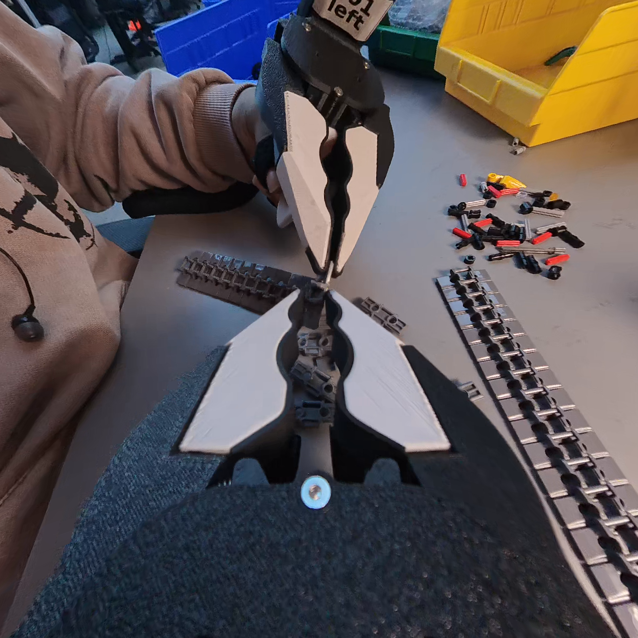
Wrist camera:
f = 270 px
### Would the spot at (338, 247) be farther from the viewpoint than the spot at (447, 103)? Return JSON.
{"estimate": false}

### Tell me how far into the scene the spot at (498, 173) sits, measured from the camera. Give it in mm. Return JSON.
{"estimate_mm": 274}

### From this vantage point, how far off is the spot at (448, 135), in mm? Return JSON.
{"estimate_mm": 326}

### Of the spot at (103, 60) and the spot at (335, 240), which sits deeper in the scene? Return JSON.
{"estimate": "spot at (103, 60)"}

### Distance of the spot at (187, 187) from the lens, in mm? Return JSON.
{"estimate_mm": 307}

